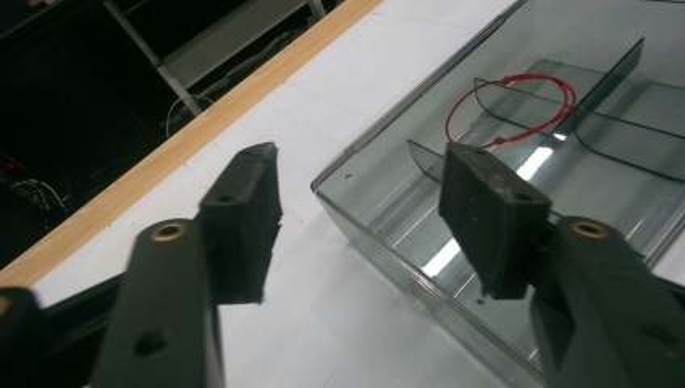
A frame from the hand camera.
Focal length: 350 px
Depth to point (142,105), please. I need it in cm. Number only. 142.4
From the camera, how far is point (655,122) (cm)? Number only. 18.1
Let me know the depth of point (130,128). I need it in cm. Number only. 142.4
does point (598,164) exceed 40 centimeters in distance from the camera No.
